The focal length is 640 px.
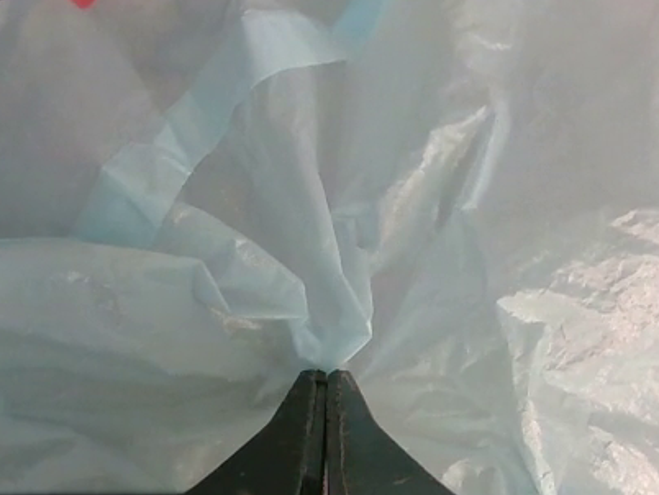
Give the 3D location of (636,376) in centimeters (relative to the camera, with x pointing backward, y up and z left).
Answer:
(-18.5, -3.8, -9.0)

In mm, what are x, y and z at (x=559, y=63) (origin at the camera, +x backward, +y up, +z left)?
(-199, 56, -70)

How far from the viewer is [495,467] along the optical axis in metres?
0.16

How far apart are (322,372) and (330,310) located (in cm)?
1.5

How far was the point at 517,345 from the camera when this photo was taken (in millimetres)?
170

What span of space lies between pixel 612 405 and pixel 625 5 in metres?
0.12

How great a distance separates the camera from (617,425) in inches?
7.11

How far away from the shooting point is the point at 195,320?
14.3 centimetres

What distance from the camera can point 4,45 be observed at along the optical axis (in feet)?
0.49

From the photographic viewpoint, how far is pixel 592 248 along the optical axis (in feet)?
0.60

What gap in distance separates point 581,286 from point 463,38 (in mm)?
78

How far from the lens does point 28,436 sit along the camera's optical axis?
0.14 m

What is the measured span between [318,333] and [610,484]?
3.76 inches

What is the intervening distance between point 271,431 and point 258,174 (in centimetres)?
7.5

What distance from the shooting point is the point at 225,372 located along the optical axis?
0.486ft

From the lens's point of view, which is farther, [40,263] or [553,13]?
[553,13]

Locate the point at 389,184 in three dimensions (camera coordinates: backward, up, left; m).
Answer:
(-0.171, 0.016, -0.016)

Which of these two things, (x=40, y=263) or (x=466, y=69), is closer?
(x=40, y=263)

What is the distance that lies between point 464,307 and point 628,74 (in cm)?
9.4

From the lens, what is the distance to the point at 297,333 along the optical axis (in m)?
0.15

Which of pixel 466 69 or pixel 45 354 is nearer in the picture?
pixel 45 354
